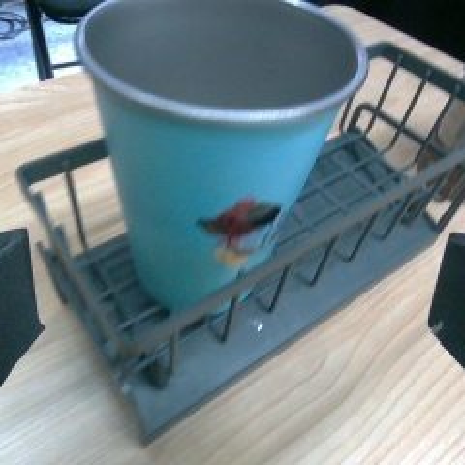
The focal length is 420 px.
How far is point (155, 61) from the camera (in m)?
0.160
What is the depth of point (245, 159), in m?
0.110
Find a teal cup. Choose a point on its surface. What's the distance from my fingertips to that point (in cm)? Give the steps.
Where the fingertips would meet: pixel (229, 260), depth ≈ 11.4 cm
Teal cup: pixel (225, 76), depth ≈ 17.0 cm
Ahead = object depth - fingertip depth = 17.0 - 11.4 = 5.6 cm
Right of the fingertips ≈ 0.3 cm
Down from the fingertips ≈ -7.1 cm
Distance = √(ahead² + right² + down²) = √(5.6² + 0.3² + (-7.1)²) = 9.0 cm
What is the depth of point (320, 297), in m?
0.236
